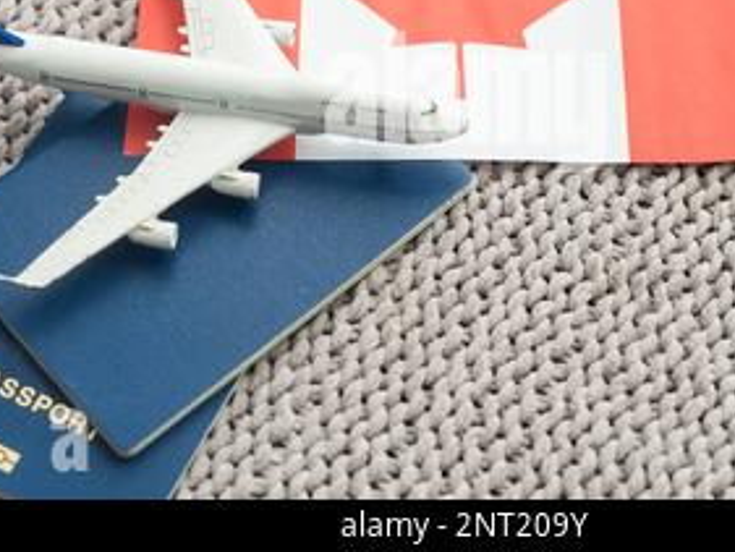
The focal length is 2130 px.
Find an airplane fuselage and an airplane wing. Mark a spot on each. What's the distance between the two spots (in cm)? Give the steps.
Airplane fuselage: pixel (215, 90), depth ≈ 59.7 cm
Airplane wing: pixel (155, 187), depth ≈ 58.7 cm
Offset in the image plane ≈ 3.1 cm
Depth offset = 59.7 - 58.7 = 1.0 cm
Straight-line distance = √(offset in the image plane² + depth offset²) = √(3.1² + 1.0²) = 3.3 cm
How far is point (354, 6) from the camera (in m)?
0.64
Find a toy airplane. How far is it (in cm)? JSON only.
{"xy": [192, 85], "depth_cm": 59.9}
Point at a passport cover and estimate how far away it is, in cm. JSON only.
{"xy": [194, 289], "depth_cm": 58.8}
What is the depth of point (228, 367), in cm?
57.8
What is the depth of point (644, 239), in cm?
61.2
